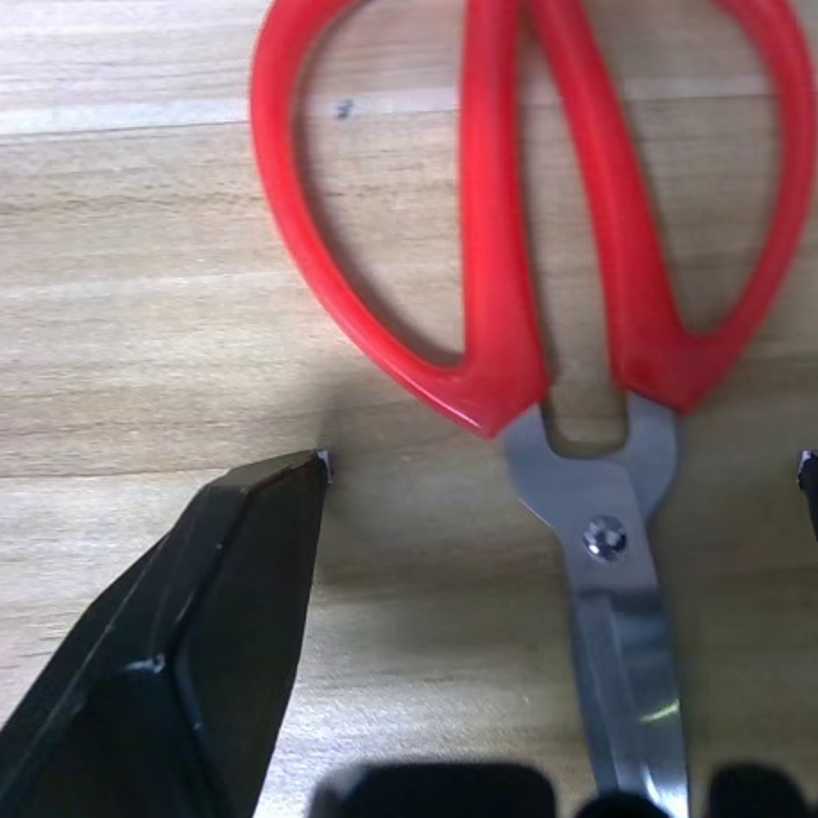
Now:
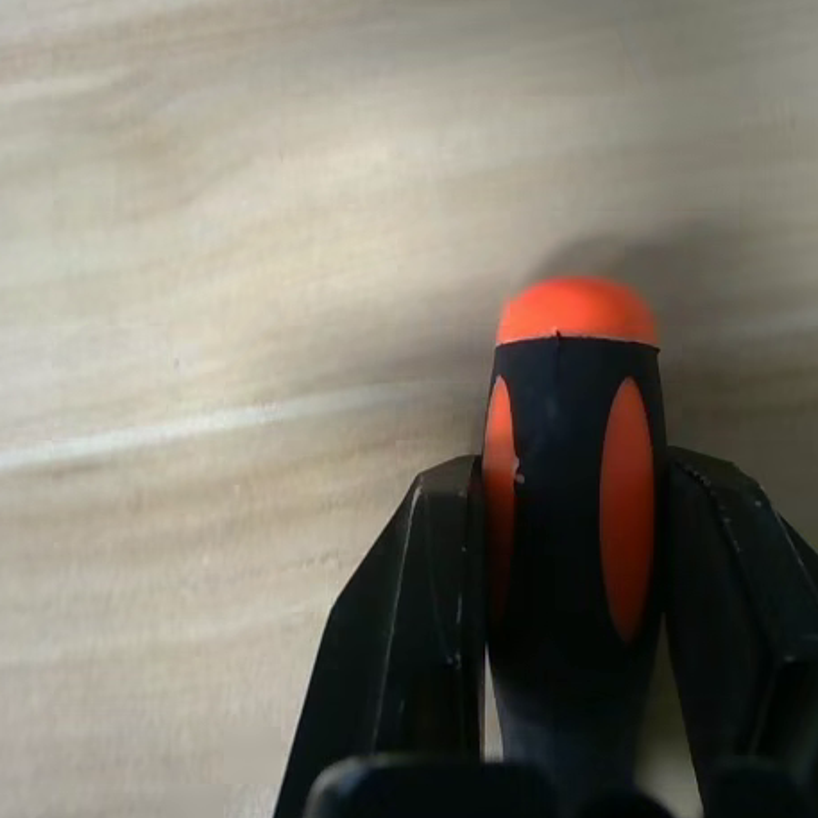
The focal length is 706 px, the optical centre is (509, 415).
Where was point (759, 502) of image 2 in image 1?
on the gripper
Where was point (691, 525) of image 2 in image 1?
on the gripper
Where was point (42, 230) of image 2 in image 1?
out of view
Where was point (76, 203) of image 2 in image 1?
out of view
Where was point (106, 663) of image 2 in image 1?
out of view
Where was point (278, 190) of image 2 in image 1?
out of view
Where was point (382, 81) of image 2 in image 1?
out of view
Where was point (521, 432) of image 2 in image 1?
moved
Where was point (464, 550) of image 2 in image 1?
on the gripper
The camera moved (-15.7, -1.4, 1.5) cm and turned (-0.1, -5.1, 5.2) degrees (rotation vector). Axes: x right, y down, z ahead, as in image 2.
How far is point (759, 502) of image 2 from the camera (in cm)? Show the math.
Same point in image 1: it moves with the camera, so can't triangulate
Estimated depth ≈ 8.1 cm
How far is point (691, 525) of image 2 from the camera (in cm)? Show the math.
Same point in image 1: it moves with the camera, so can't triangulate
Estimated depth ≈ 8.6 cm
